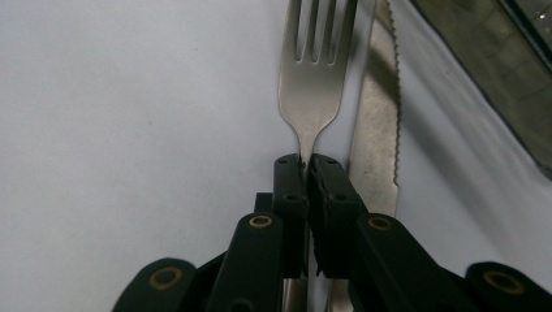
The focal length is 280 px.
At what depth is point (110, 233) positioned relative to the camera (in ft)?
0.37

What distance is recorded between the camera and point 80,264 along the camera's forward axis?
0.11 metres

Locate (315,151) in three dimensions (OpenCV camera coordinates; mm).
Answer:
(13, -1, 93)

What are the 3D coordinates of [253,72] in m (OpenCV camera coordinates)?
(-0.008, -0.031, 0.103)

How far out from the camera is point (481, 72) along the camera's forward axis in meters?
0.10

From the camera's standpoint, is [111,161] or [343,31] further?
[111,161]

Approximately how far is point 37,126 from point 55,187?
0.02 meters

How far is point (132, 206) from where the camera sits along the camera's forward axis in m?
0.11

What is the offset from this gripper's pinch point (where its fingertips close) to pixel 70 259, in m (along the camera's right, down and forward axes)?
(-0.091, 0.035, 0.001)

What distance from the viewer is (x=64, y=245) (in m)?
0.11

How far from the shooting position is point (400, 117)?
103mm

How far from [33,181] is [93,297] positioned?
0.05 metres

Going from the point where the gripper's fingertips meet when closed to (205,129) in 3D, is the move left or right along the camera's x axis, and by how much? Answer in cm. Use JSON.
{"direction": "left", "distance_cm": 3.5}

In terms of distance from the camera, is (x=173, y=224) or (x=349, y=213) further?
(x=173, y=224)

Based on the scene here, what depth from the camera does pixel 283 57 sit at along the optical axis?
0.09 metres

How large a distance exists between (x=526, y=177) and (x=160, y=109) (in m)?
0.14

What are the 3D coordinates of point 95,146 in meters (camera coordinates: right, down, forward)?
(-0.069, -0.004, 0.108)

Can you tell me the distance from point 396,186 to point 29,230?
0.475 feet

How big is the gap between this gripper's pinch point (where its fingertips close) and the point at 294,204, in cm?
4.2

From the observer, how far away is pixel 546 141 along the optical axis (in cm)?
9.6

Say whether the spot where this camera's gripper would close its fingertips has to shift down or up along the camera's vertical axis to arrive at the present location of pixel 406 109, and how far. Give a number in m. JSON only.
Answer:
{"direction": "up", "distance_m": 0.024}

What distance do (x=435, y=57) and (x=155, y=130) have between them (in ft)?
0.35

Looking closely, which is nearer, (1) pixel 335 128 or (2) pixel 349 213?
(2) pixel 349 213

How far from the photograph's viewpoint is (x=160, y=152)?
4.22 inches

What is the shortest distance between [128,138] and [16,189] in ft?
0.16
